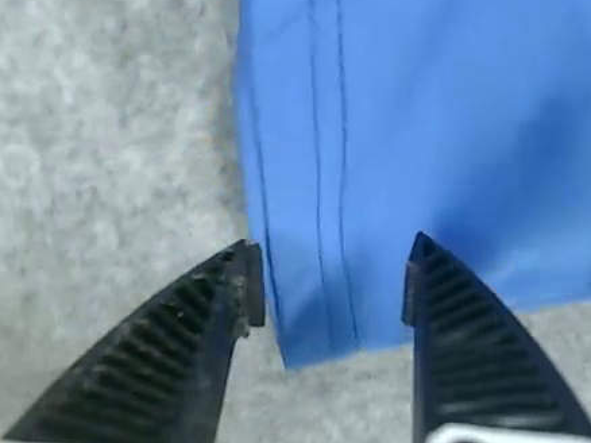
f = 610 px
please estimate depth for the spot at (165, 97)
13.1 centimeters

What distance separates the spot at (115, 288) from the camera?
15.4 centimeters

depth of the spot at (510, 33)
12.7 centimeters

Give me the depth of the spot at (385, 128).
13.4 centimeters

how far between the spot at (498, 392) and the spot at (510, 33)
7.6 centimeters

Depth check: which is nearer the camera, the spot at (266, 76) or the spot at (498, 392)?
The spot at (498, 392)

